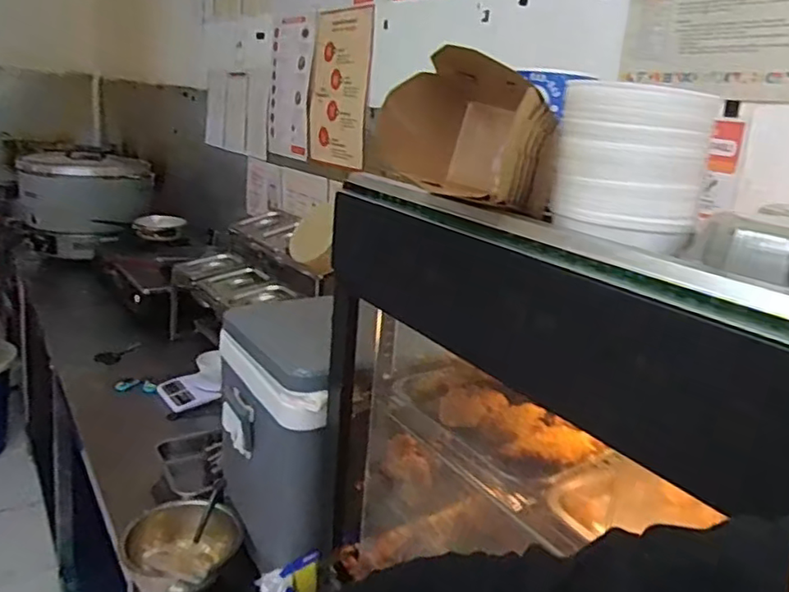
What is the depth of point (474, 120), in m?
0.510
